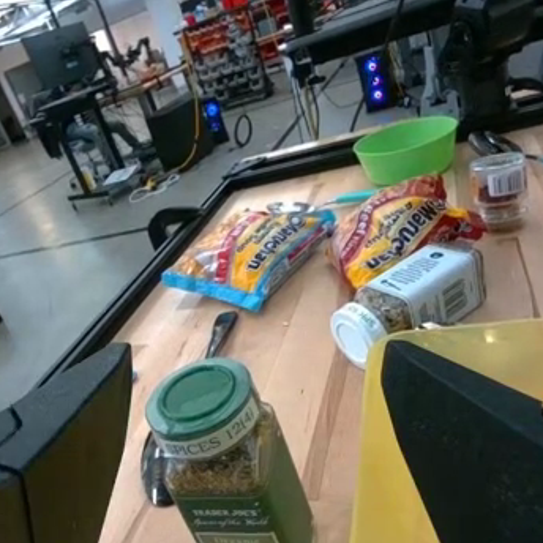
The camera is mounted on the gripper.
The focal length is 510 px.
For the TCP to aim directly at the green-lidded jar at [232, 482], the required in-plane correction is 0.2 cm left and 9.1 cm down.
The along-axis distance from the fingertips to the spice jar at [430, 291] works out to 20.7 cm.
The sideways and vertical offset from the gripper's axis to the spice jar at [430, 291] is 12.9 cm right and 6.7 cm down.
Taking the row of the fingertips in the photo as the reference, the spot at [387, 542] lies below it.
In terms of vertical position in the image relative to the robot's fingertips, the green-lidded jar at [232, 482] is further down.
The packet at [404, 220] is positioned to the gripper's right.
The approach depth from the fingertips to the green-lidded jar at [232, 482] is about 6.5 cm.
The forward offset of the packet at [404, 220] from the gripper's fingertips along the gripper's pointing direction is 28.2 cm.
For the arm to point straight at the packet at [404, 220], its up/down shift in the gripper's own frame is 3.9 cm down.
